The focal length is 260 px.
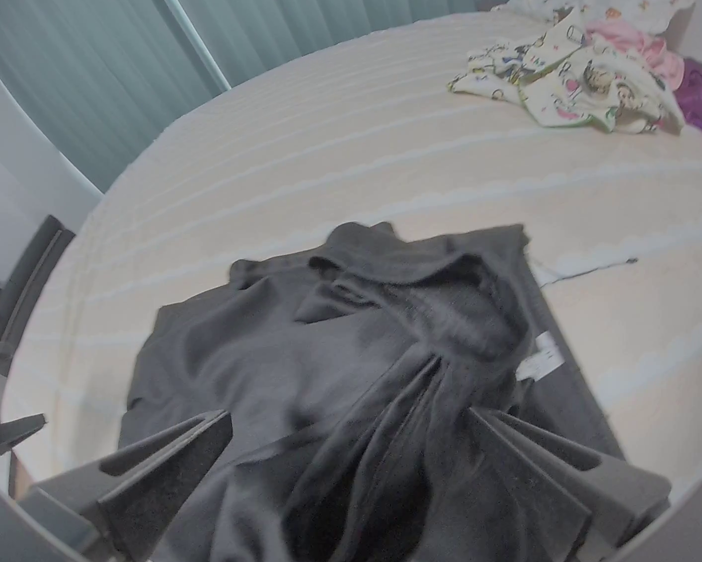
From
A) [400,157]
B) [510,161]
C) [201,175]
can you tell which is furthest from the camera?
[201,175]

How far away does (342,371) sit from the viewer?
12.0 centimetres

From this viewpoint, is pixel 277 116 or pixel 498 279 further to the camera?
pixel 277 116

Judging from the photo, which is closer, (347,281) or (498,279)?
(498,279)

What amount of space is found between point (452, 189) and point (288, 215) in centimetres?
15.1

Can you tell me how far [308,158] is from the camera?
0.961 feet

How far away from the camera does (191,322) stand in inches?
6.20

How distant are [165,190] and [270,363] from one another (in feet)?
1.617

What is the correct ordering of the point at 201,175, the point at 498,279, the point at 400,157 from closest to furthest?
1. the point at 498,279
2. the point at 400,157
3. the point at 201,175

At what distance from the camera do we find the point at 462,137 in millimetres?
233

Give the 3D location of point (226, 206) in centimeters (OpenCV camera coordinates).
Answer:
(-15.4, -9.2, 29.3)

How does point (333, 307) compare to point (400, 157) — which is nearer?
point (333, 307)

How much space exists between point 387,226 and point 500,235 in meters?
0.078

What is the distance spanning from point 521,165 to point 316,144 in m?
0.237

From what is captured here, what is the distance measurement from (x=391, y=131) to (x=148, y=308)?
0.342 meters

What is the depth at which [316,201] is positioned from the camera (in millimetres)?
240

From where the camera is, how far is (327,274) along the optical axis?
15.9 cm

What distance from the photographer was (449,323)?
0.381 feet

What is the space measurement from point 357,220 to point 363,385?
13.9 cm

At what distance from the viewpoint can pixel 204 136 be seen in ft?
1.815

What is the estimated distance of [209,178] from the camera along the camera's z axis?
0.367 meters

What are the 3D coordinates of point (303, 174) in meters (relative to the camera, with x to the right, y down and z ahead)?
(-0.053, -0.120, 0.276)

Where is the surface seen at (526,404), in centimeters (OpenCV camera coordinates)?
(8.2, 5.7, 9.9)
